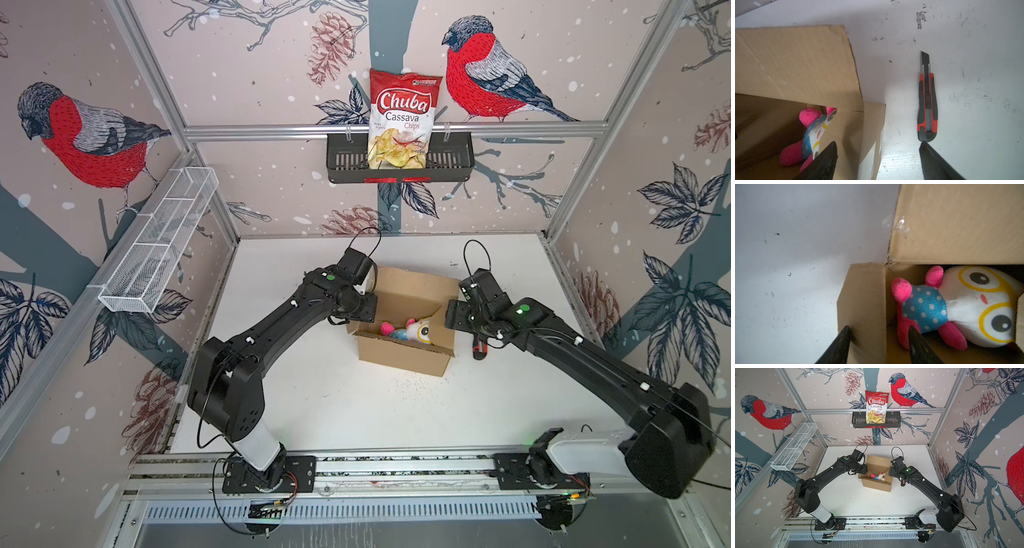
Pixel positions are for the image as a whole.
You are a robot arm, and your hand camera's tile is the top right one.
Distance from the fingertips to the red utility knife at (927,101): 16.6 cm.
